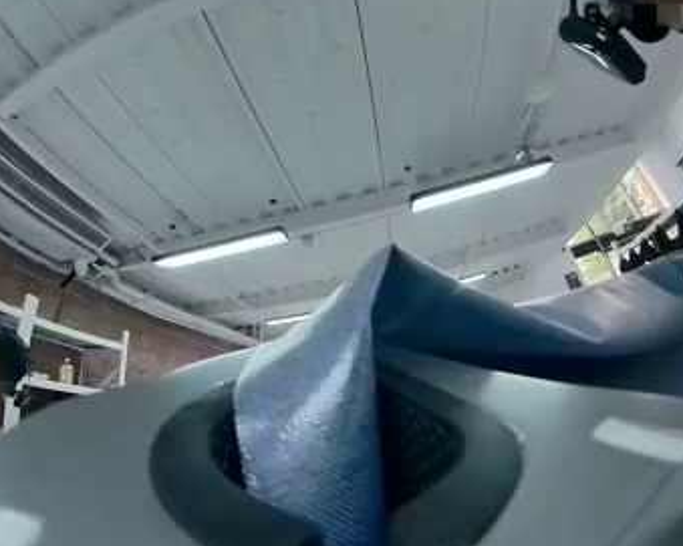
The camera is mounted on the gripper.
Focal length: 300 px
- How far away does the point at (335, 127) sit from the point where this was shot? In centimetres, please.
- 185 centimetres
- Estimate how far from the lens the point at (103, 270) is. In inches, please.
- 100 inches
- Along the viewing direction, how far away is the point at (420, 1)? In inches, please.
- 43 inches
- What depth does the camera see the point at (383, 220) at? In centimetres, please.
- 309 centimetres
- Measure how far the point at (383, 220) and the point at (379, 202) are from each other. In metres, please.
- 0.38 metres
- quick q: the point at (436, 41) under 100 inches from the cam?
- Yes
